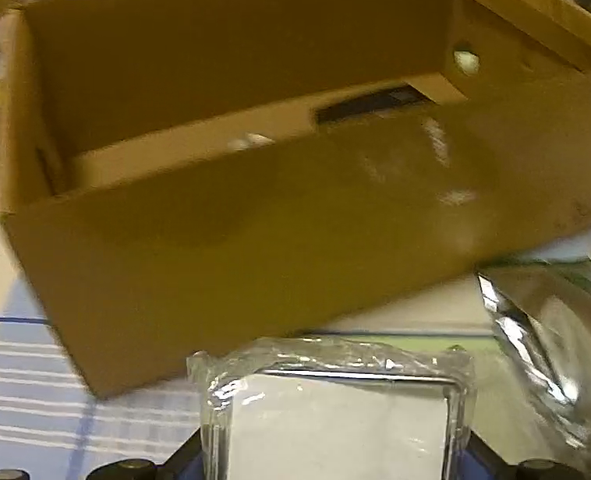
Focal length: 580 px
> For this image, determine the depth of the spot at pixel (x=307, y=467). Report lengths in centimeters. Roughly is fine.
12
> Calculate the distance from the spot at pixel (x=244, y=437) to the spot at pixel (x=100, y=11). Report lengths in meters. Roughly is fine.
0.31
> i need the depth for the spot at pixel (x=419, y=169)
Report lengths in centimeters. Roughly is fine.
24
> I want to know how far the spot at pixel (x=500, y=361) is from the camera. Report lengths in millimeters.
281
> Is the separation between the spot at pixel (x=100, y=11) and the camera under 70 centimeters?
yes
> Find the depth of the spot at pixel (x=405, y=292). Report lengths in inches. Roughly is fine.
12
